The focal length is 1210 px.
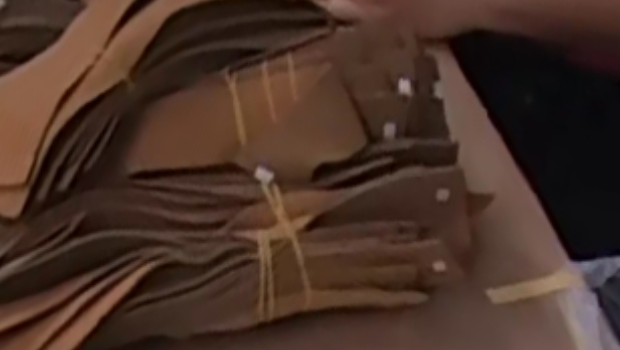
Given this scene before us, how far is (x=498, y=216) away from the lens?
2.039 feet

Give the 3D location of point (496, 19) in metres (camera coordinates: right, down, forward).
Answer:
(0.118, -0.099, 0.764)

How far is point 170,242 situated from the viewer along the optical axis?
1.722 ft

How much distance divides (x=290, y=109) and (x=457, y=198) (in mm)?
90

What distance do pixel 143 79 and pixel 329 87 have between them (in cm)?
8.7

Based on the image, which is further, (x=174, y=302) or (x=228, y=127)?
(x=228, y=127)

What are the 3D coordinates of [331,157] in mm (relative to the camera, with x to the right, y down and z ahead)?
(10, -8, 566)

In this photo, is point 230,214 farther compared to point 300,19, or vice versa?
point 300,19

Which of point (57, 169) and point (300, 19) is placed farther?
point (300, 19)

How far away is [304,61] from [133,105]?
0.084 metres

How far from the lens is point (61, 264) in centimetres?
52.0

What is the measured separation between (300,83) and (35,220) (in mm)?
138

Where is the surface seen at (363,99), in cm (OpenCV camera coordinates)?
(2.5, -3.6, 57.5)

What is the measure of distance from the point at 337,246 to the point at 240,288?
0.151 feet

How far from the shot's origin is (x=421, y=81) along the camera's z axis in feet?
1.939

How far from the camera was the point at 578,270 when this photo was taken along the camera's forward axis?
0.574m

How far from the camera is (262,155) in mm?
572

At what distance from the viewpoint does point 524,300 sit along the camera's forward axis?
0.561m

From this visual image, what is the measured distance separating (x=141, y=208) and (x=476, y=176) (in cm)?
18.5

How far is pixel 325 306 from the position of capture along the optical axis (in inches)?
21.39

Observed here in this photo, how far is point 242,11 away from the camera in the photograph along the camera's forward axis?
1.942ft
